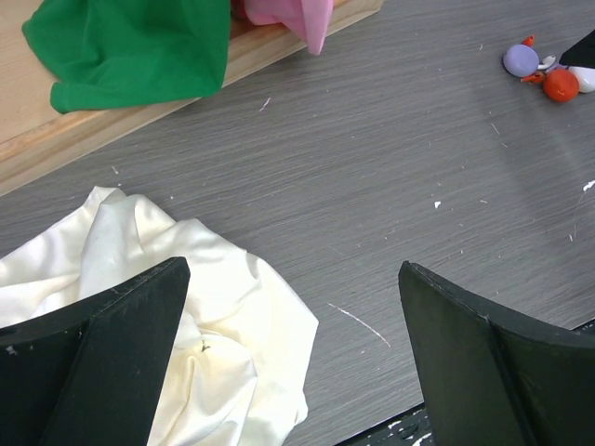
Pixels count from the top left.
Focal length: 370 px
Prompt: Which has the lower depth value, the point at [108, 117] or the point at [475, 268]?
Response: the point at [108, 117]

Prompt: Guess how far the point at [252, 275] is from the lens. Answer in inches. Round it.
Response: about 13 in

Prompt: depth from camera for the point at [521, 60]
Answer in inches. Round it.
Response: about 20 in

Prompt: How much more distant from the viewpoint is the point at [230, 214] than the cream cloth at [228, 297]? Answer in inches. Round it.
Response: about 3 in

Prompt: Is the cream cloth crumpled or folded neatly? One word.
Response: Crumpled

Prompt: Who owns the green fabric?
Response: The photo doesn't show who owns it.

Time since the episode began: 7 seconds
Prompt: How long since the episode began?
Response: It has been 7 seconds since the episode began.

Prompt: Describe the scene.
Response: Two black gripper fingers reach over a dark grey wood-grain surface, with a crumpled cream cloth at the lower left. Green and pink fabric lies in or on a light wooden piece at the top left. Small purple, red and white round objects sit at the top right.

